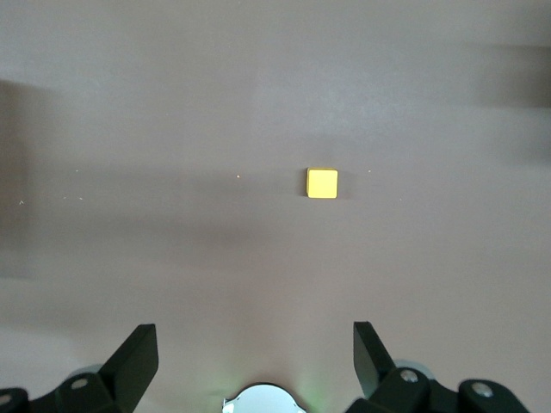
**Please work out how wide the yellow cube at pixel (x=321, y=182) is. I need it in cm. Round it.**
The yellow cube at pixel (x=321, y=182): about 5cm.

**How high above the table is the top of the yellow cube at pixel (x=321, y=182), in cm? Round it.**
Its top is 5cm up.

